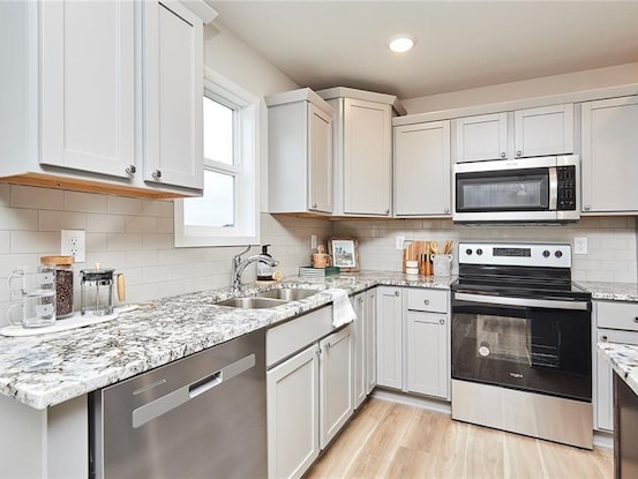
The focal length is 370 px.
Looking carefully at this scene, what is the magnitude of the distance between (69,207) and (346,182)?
1879 millimetres

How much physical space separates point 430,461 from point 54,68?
2423 mm

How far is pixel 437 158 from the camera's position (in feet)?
9.53

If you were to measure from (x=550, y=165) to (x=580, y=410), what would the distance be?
155 cm

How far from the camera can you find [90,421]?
0.91 m

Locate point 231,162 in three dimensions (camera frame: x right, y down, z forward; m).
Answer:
(-0.59, -0.52, 2.52)

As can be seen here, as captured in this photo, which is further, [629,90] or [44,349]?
[629,90]

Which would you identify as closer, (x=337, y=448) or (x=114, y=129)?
(x=114, y=129)

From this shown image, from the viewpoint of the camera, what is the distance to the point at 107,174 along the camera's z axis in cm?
132

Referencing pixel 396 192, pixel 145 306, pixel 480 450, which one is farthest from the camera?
pixel 396 192

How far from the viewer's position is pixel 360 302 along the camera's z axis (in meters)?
2.46

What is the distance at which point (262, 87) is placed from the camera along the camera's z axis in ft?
8.60

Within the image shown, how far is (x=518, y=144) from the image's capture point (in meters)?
2.63

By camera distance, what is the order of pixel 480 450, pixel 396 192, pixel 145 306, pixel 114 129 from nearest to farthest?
1. pixel 114 129
2. pixel 145 306
3. pixel 480 450
4. pixel 396 192

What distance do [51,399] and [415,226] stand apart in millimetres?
2910

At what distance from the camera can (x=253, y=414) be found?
1.42m

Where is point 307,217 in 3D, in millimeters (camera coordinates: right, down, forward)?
(-93, -183, 3085)

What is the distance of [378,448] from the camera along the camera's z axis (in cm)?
216

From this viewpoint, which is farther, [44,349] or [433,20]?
[433,20]

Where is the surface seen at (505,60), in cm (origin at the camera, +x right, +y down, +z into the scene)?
(134, -128, 260)

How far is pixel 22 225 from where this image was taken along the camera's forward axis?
1.34 m

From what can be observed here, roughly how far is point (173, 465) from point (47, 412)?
36 centimetres

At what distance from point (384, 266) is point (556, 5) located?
7.19ft
